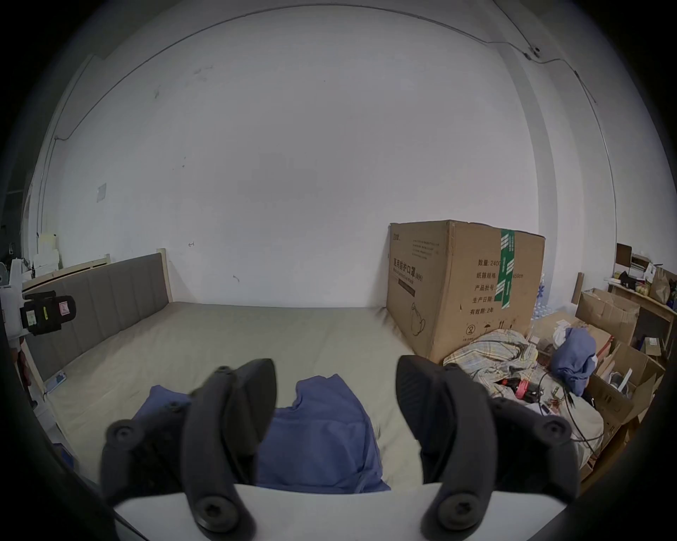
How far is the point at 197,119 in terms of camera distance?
89.8cm

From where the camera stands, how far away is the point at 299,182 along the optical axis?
1.05 metres

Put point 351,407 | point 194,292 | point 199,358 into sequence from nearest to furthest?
point 351,407 < point 199,358 < point 194,292

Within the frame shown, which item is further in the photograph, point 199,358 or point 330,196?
point 330,196

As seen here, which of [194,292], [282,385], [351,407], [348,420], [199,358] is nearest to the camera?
[348,420]

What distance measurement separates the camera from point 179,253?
1.09 meters

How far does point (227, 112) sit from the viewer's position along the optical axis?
0.91 m

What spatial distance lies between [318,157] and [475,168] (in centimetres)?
104.9

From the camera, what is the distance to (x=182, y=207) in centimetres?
102.9

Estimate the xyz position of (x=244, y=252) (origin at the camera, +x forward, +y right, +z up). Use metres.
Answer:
(1.112, -0.564, 0.114)

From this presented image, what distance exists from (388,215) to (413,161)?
1.248 ft

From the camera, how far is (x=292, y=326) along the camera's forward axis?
3.019 ft

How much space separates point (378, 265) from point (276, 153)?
90.3 cm

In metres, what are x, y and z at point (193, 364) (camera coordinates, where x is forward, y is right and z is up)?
(0.544, -0.523, -0.337)

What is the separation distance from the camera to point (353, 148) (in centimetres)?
101.6

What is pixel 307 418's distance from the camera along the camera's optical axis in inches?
16.11

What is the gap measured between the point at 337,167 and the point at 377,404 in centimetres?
111.8

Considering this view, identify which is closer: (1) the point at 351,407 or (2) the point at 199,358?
(1) the point at 351,407

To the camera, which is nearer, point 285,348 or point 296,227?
point 285,348

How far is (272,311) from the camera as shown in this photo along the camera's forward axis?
1.08 metres

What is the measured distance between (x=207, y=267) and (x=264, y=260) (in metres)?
0.41

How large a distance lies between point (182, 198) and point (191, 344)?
3.173ft

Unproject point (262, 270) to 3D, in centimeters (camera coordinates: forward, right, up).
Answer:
(113.9, -45.6, 0.3)
